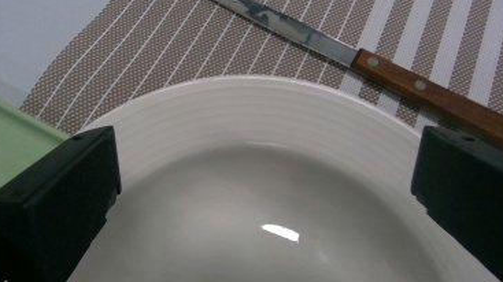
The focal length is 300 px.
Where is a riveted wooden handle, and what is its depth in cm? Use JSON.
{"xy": [500, 130], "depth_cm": 14.9}
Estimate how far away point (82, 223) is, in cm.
7.1
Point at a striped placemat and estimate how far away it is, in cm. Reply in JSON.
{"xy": [161, 40], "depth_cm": 17.9}
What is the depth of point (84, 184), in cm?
7.2
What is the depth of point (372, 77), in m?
0.164
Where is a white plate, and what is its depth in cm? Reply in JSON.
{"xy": [266, 197], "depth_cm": 13.7}
